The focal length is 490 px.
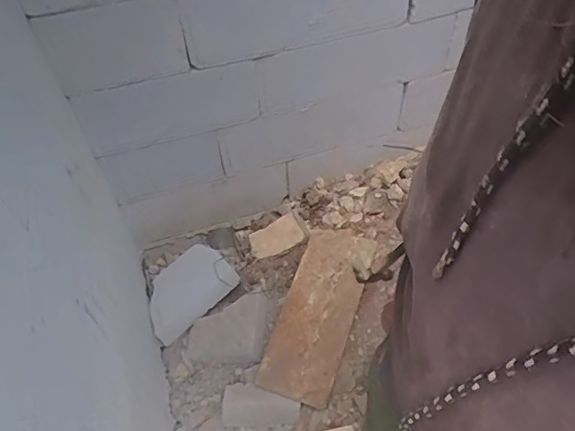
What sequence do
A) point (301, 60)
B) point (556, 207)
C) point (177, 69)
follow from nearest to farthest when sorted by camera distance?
point (556, 207) → point (177, 69) → point (301, 60)

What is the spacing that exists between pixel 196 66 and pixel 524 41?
3.849 feet

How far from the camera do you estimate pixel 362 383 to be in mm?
1300

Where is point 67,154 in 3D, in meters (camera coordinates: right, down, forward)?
(-0.572, -0.159, 1.280)

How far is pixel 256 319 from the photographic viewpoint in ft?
4.839

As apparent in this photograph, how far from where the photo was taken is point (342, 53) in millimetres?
1446

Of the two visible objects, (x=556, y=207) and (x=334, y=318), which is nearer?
(x=556, y=207)

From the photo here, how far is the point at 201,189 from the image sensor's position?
163.2cm

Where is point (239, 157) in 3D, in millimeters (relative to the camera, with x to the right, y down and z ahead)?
(-155, -190, 1587)

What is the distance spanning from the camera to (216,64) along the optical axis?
1.301m

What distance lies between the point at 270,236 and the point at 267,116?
1.348ft

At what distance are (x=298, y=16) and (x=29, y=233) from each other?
38.32 inches

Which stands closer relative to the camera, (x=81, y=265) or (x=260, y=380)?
(x=260, y=380)

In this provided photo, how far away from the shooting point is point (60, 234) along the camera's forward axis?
4.881 feet

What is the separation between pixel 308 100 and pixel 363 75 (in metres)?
0.189

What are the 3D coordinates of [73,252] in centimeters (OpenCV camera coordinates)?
(-67.8, 11.8, 155.9)

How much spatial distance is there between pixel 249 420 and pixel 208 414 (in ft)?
0.435

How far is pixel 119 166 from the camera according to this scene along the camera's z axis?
1.410m

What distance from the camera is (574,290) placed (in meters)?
0.206

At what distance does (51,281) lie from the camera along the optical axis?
1553 millimetres

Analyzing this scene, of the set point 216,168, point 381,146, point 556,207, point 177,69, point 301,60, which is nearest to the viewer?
point 556,207

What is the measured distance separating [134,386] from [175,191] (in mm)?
606
